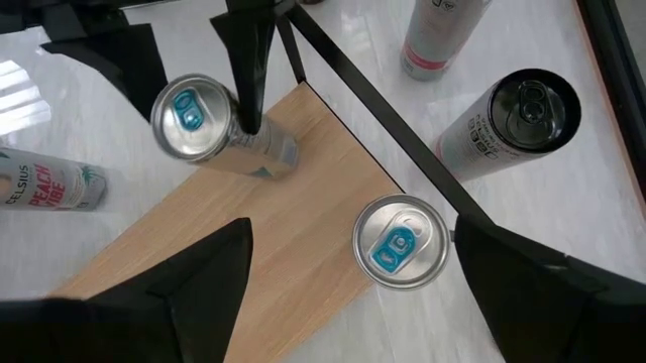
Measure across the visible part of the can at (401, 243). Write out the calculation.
Real span: about 4.9 cm
Edges: (401, 195), (401, 289)
Span in the image = 289 - 195 = 94 px
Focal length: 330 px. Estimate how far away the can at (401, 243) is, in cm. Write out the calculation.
Distance = focal length * real span / span in the image = 330 * 4.9 / 94 = 17.2 cm
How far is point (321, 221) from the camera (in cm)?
30.6
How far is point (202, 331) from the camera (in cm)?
6.9
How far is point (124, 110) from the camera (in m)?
0.40
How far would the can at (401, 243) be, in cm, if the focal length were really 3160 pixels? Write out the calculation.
Distance = focal length * real span / span in the image = 3160 * 4.9 / 94 = 164.7 cm
